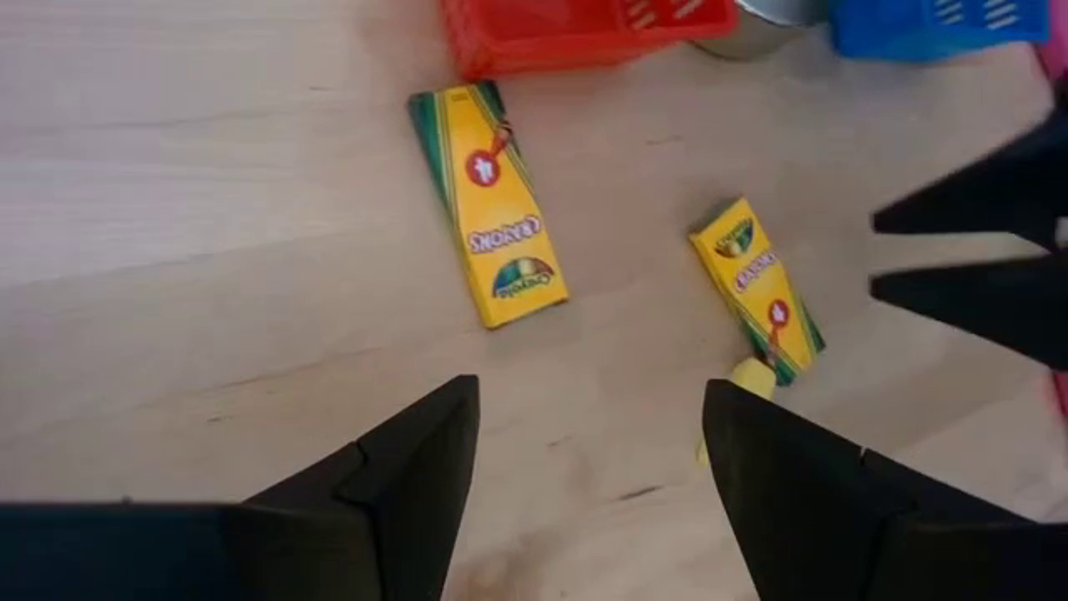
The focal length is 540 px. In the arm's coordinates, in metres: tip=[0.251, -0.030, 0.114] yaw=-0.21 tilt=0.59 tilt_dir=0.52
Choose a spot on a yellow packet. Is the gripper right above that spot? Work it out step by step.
Yellow packet: pixel (731, 242)
Going straight down, the gripper lands at: (427, 362)
Gap right in the picture ≈ 0.151 m
Gap up in the picture ≈ 0.057 m
Picture right, in the arm's axes = (cos(yaw), sin(yaw)) = (cos(-0.21), sin(-0.21)) = (0.978, -0.208)
Picture up, in the arm's axes = (-sin(yaw), cos(yaw)) = (0.208, 0.978)
Move = gap right × picture right + gap up × picture up = 0.151 × (0.978, -0.208) + 0.057 × (0.208, 0.978) = (0.160, 0.024) m
Target = tip + move = (0.251, -0.030) + (0.160, 0.024) = (0.411, -0.006) m
Length of the move = √(0.160² + 0.024²) = 0.162 m
Lined up (within 0.02 m)? 0.162 ≥ 0.02, so no
